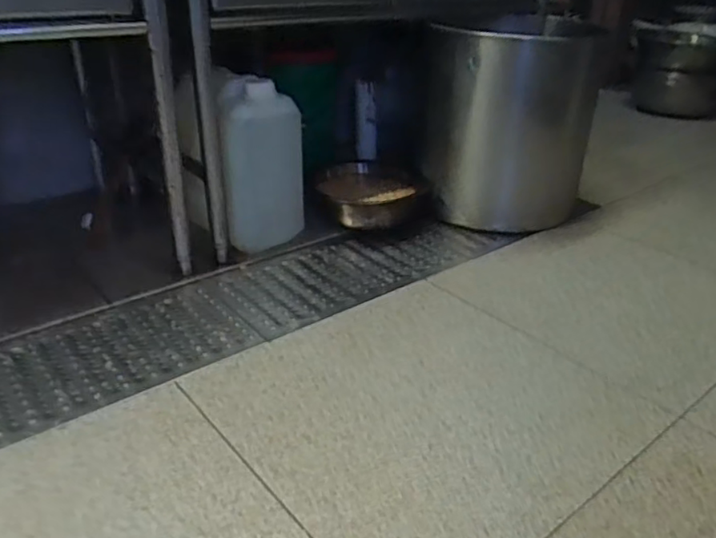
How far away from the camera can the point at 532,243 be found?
155.1 centimetres

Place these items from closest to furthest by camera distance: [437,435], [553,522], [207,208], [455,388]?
[553,522]
[437,435]
[455,388]
[207,208]

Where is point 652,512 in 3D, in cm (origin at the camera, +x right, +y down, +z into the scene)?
(39.2, 32.4, 81.6)

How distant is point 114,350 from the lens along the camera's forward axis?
112.0cm

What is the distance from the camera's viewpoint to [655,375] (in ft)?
3.488

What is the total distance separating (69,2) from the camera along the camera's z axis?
3.522ft

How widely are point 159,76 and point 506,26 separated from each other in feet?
3.466

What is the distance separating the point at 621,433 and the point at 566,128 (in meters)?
0.923

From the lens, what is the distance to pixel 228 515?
81.1 cm

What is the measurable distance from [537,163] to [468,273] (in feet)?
1.464

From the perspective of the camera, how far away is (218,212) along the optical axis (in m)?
1.362

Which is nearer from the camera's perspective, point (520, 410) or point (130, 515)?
point (130, 515)

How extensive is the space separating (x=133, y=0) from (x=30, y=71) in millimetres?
564

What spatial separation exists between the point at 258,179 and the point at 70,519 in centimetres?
79.1

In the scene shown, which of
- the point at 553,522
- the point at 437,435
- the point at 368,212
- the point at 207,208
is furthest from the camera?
the point at 368,212

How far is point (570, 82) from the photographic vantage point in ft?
5.130

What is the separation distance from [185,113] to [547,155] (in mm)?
936

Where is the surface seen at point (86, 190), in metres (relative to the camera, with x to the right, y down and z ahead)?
(-0.711, -0.206, 1.642)

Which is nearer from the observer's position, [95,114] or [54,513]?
[54,513]

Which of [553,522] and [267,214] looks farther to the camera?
[267,214]

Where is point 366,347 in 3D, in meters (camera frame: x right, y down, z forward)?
(0.016, 0.143, 1.129)

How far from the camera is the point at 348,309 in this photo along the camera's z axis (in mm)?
1231

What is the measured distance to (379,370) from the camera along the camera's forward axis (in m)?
1.078
